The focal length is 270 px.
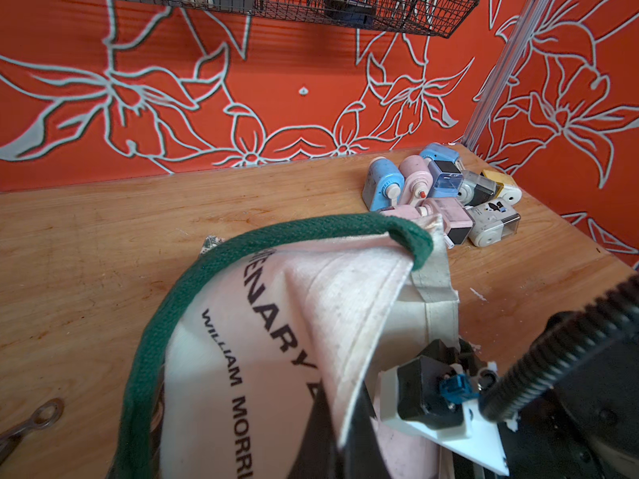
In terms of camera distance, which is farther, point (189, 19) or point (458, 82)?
point (458, 82)

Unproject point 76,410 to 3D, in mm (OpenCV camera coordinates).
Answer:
(-228, 151, 270)

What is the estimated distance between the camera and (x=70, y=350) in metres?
0.305

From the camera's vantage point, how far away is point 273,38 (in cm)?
47.3

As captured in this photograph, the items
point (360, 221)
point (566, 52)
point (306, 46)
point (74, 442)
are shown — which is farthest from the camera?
point (566, 52)

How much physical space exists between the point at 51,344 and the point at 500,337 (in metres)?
0.541

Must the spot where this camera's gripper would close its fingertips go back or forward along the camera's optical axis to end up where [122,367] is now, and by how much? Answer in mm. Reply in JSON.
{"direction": "forward", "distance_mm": 201}

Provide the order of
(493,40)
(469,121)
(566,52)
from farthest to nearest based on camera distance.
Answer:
(469,121) → (493,40) → (566,52)

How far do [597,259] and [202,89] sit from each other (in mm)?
803

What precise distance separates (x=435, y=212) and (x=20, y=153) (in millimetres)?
677

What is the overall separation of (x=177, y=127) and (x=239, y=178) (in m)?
0.133

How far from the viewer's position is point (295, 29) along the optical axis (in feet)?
1.563

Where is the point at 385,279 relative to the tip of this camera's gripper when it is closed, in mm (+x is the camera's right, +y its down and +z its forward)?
(20, -34, 6)

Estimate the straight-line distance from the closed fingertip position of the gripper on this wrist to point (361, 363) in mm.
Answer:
22

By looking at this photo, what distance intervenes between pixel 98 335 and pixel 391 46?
0.682 meters

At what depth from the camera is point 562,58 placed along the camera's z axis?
0.597 meters

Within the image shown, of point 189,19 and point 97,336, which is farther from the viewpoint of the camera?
point 189,19

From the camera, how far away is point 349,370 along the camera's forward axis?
0.262 ft

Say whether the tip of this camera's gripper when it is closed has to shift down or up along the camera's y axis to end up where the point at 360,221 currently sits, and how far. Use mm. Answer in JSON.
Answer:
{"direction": "up", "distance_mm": 56}

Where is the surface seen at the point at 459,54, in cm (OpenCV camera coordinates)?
(35.3, -43.4, 64.0)

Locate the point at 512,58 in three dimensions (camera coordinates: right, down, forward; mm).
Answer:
(527, -461, 686)

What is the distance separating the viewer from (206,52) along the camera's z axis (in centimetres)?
44.8

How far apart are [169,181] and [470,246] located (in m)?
0.573

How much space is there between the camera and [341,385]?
0.254 ft

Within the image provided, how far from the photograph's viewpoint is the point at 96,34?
0.388 m

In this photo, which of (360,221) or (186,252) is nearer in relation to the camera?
(360,221)

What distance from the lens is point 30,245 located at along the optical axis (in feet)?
1.273
